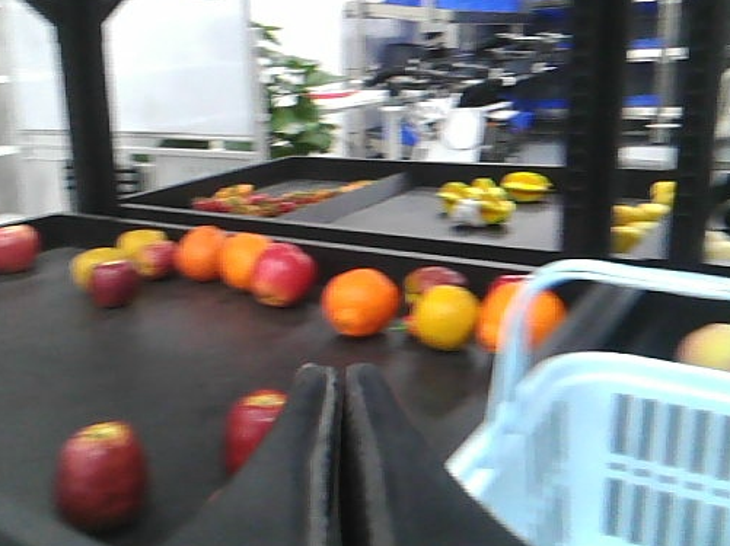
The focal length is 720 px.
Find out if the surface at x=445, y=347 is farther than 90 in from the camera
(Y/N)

N.

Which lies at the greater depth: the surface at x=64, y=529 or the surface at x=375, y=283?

The surface at x=375, y=283.

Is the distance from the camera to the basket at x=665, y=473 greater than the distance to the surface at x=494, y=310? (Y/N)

N.

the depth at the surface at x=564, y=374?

Approximately 19.9 in.

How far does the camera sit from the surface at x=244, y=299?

Approximately 45.0 in.

